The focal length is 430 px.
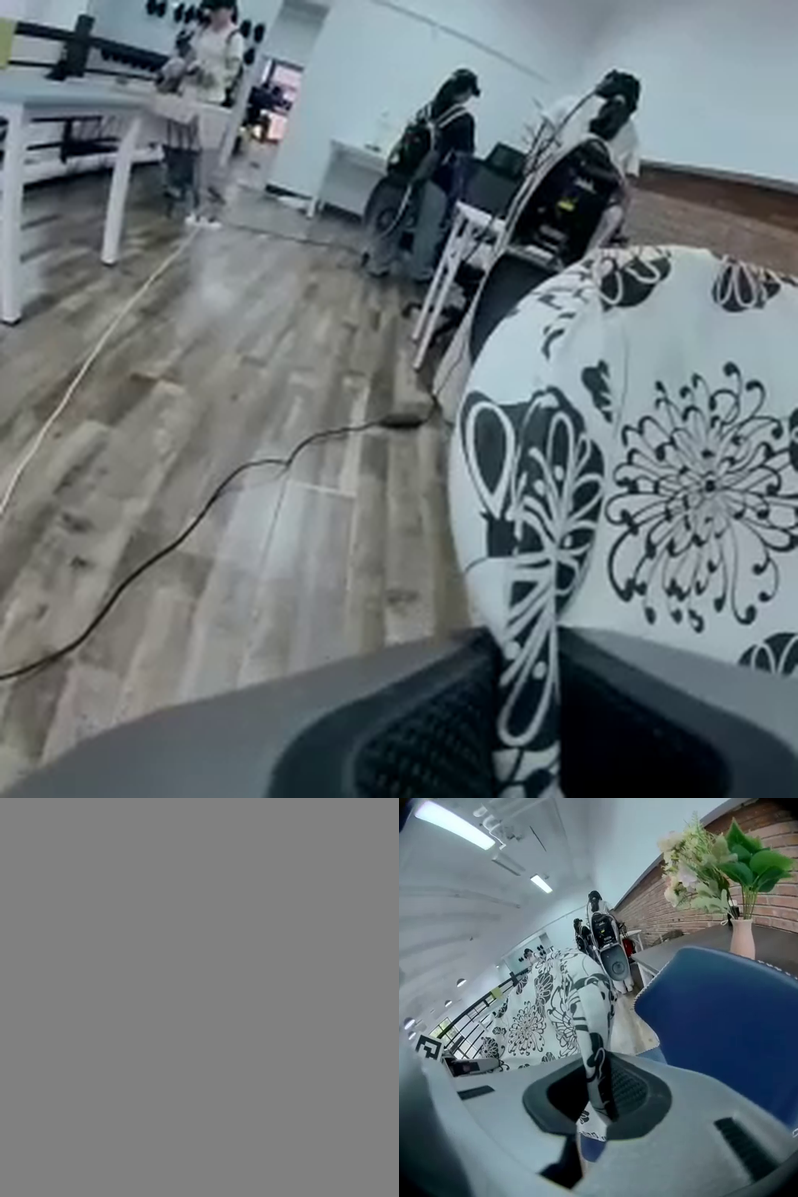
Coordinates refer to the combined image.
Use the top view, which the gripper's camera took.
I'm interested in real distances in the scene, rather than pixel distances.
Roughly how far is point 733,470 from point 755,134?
2.056 metres

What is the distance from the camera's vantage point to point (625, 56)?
2552mm

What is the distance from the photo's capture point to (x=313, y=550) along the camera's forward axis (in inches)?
42.41

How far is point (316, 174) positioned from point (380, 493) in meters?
3.838

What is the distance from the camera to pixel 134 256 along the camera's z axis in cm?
216.1

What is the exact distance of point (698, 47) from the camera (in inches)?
67.10

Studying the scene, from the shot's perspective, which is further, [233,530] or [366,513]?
[366,513]

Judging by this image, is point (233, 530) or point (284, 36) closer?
point (233, 530)

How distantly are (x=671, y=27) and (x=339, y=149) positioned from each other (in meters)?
2.934

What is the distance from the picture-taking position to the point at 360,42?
140.02 inches

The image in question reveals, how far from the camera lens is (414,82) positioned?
3691 millimetres

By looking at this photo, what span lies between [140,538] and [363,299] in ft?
6.414

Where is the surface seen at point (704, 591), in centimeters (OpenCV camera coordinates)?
(11.9, 8.0, 13.8)

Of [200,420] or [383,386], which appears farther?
[383,386]

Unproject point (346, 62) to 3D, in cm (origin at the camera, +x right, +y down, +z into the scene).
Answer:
(-66.1, -315.4, 365.4)

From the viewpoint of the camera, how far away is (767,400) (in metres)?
0.148

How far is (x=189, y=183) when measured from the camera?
3.065m
